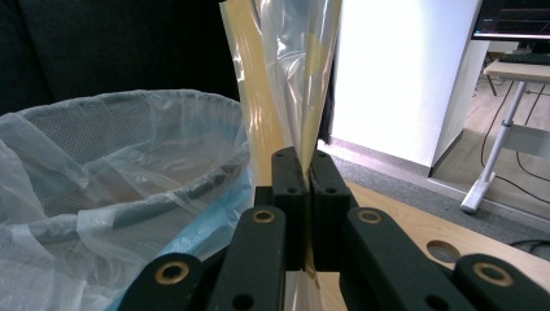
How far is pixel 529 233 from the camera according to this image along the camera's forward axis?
1.346 metres

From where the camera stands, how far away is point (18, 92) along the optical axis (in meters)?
0.976

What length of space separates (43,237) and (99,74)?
46.97 inches

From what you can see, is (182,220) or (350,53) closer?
(182,220)

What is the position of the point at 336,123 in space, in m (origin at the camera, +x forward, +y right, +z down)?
(2.079, 0.464, -0.239)

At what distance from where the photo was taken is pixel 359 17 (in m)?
1.643

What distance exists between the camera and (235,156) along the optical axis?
0.188 metres

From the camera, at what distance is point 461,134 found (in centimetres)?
222.0

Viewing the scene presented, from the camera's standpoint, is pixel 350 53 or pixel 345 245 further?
pixel 350 53

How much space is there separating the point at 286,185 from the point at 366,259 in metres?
0.031

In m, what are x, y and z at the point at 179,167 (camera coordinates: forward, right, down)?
(0.354, -0.118, 0.015)

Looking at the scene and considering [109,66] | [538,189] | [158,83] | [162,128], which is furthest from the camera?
[538,189]

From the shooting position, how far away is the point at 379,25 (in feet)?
5.224

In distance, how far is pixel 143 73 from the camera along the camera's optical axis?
1.197 m

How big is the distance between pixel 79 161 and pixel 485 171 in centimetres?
192.5

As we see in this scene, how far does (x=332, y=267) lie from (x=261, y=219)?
29 millimetres

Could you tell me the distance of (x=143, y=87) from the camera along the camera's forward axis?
122.3 cm

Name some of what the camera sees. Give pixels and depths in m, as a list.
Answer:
- bag (286, 71): 0.124 m
